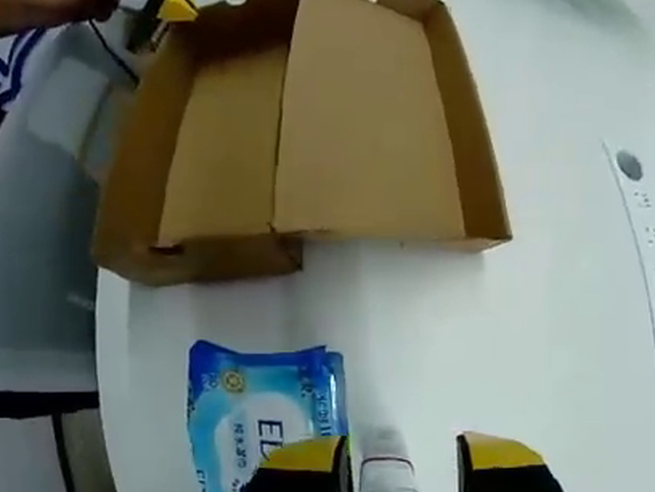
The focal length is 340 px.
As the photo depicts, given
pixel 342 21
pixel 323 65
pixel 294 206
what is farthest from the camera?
pixel 342 21

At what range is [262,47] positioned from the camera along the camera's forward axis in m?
0.368

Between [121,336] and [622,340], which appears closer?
[622,340]

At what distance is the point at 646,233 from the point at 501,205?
0.199 metres

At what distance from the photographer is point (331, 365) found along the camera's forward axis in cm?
22.0

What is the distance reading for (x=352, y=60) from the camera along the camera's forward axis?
0.263 meters

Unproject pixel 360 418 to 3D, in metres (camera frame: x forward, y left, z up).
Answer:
(0.229, -0.021, -0.129)

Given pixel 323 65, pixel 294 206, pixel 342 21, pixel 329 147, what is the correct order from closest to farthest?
pixel 294 206 < pixel 329 147 < pixel 323 65 < pixel 342 21

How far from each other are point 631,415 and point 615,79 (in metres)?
0.440

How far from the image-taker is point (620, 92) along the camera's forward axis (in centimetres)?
29.6

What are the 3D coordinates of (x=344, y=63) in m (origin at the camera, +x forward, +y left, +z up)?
(0.257, -0.007, 0.154)

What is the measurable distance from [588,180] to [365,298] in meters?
0.254

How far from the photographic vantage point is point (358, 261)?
269 mm

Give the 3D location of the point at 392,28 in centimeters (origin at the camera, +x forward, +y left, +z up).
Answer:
(30.5, -5.5, 23.6)

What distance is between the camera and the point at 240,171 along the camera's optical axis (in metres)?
0.312

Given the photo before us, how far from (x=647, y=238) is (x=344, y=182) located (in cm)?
31.5

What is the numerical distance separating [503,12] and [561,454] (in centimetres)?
55.8

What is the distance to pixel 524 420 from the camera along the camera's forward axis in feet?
0.678

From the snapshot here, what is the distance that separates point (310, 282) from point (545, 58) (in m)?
0.399

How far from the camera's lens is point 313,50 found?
24.9cm

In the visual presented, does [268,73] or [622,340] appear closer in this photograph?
[622,340]

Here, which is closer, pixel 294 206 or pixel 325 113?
pixel 294 206

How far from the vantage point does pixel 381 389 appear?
0.768 feet
